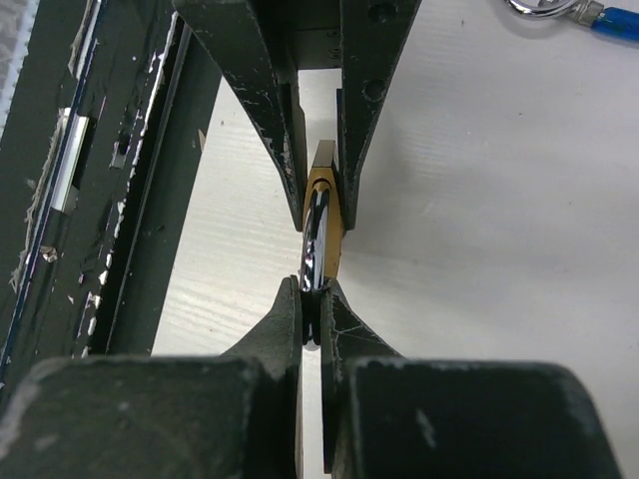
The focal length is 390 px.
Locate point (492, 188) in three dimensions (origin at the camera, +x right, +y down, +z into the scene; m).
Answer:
(0.100, -0.031, 0.225)

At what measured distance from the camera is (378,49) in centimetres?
11.5

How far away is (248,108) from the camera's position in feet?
0.463

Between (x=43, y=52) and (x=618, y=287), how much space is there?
0.409 m

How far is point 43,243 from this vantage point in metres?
0.275

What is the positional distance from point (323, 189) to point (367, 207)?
88 millimetres

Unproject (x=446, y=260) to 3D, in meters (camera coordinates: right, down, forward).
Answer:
(0.074, 0.012, 0.226)

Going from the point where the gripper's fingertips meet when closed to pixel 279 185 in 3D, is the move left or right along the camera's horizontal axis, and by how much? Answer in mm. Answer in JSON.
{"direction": "left", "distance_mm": 24}

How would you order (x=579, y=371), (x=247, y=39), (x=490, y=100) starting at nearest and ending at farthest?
(x=247, y=39) < (x=579, y=371) < (x=490, y=100)

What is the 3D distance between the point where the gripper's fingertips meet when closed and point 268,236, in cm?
10.5

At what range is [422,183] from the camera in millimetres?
232

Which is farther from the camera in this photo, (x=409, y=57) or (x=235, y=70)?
(x=409, y=57)

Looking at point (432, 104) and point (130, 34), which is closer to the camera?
point (432, 104)

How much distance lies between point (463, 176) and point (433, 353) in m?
0.105

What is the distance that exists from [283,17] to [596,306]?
0.212 m

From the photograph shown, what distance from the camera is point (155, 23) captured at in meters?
0.275

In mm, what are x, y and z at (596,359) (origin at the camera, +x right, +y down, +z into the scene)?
(149, 64, 207)

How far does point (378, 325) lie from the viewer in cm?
23.0

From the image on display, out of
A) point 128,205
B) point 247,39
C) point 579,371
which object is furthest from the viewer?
point 128,205

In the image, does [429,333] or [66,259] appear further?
[66,259]

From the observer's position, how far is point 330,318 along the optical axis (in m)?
0.100

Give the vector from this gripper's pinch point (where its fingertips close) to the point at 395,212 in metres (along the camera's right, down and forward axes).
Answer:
(0.048, -0.034, 0.084)

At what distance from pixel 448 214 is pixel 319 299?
137 millimetres

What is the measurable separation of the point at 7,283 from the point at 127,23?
0.673 ft

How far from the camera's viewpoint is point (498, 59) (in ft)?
0.756

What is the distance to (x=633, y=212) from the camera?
0.689 feet

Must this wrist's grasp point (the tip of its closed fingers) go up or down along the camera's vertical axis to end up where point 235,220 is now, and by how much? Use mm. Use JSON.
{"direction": "up", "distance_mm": 30}
